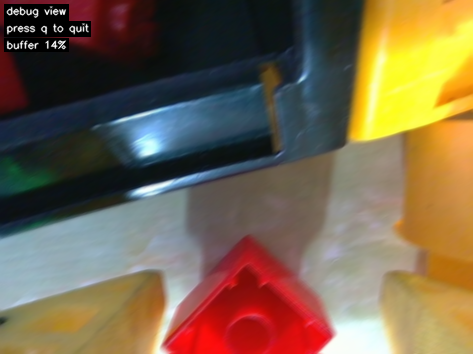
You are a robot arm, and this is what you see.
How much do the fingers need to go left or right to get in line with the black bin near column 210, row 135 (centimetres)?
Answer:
1.2 centimeters to the left
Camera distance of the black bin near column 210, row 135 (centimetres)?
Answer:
6.4 centimeters
